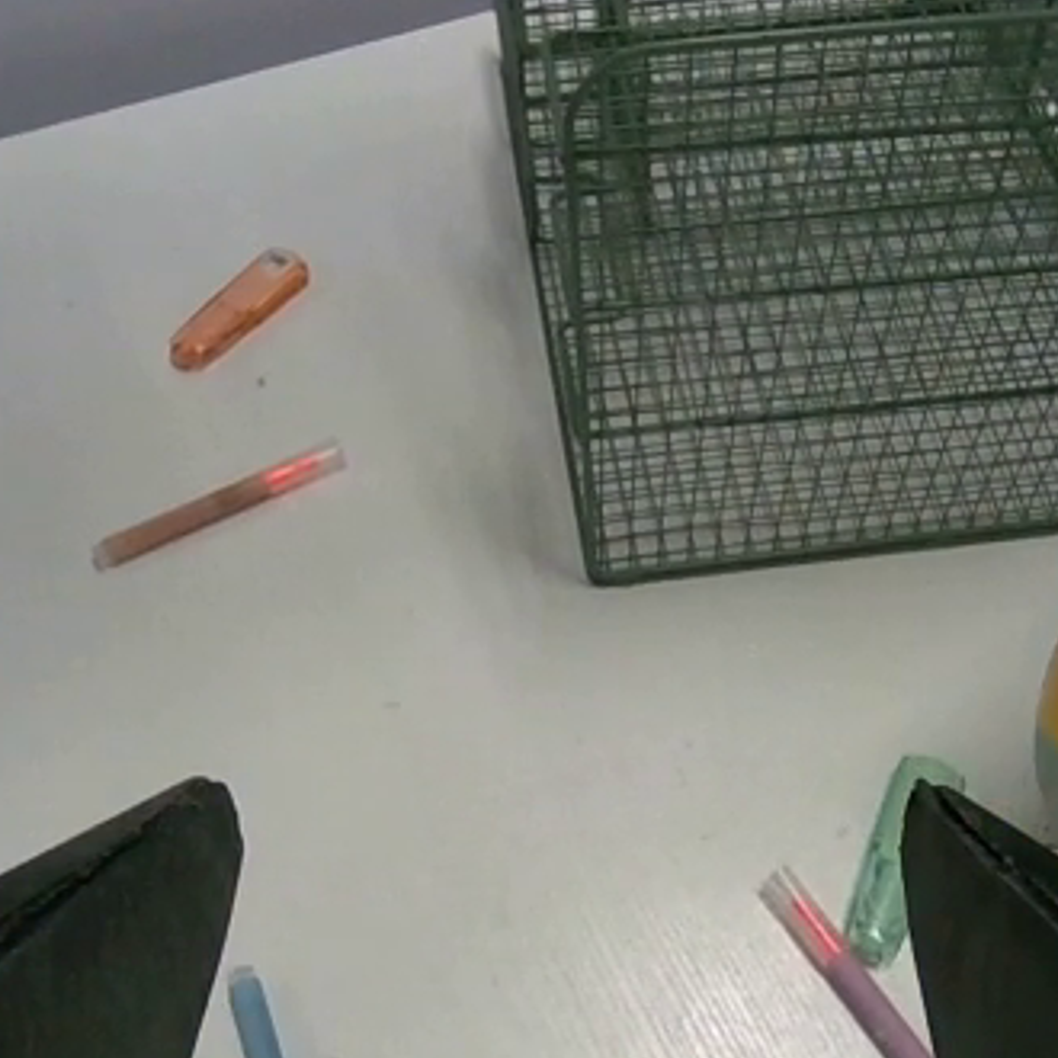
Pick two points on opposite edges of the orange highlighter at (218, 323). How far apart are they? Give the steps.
Real size ≈ 8.6 cm
Edge pixels: (172, 361), (298, 258)
Size in the image = √((298 - 172)² + (361 - 258)²) = 163 px
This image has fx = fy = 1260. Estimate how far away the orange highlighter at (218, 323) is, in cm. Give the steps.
Depth = focal length × real size / size in the image = 1260 × 8.6 / 163 = 66.5 cm
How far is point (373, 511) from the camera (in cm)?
57.3
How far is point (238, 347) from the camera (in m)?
0.627
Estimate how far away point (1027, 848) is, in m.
0.123
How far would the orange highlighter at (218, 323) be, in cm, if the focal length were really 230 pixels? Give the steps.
Depth = focal length × real size / size in the image = 230 × 8.6 / 163 = 12.1 cm
